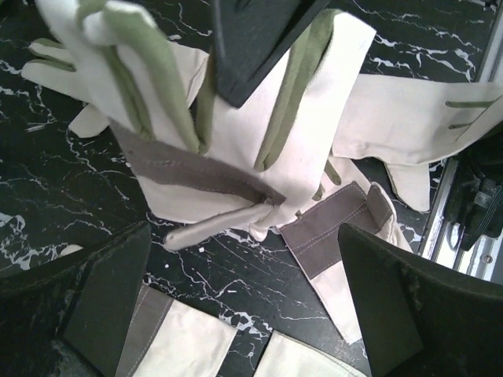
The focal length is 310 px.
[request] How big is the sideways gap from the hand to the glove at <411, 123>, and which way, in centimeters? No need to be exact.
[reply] That's 23cm right.
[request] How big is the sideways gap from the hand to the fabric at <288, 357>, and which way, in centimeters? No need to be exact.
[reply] That's 5cm right.
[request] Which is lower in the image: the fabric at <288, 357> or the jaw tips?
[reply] The fabric at <288, 357> is lower in the image.
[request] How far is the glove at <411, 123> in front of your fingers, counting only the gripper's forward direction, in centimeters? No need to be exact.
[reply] 26cm more.
